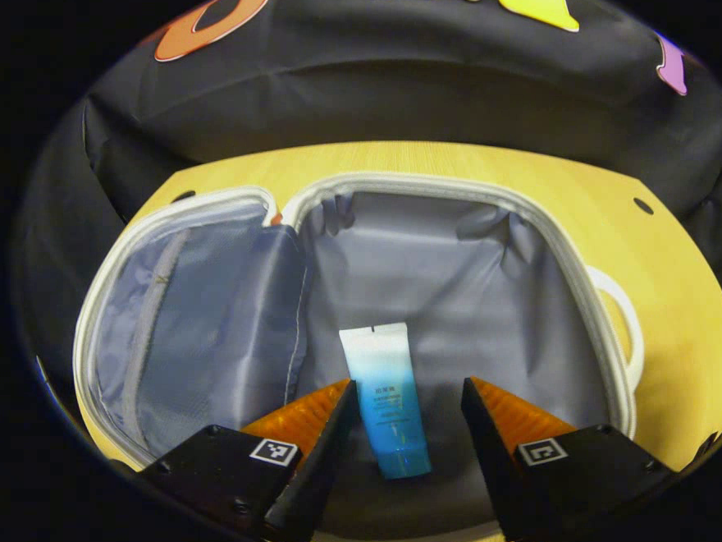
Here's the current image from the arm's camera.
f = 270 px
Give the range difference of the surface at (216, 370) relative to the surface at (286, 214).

approx. -6.6 cm

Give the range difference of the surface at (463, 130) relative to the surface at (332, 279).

approx. 14.0 cm

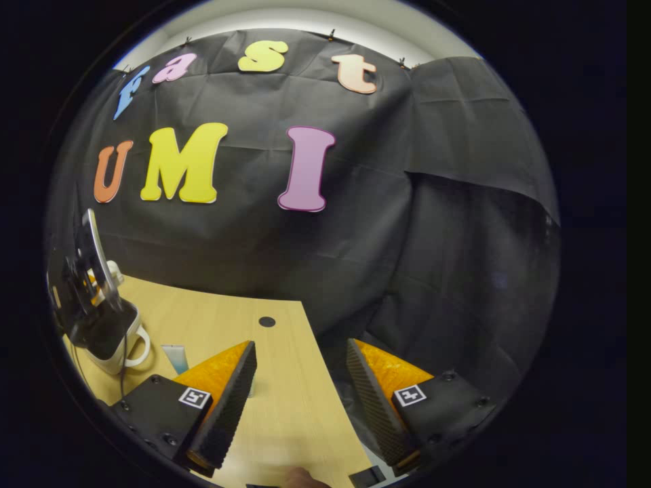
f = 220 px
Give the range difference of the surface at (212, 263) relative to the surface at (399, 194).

approx. -15.8 cm

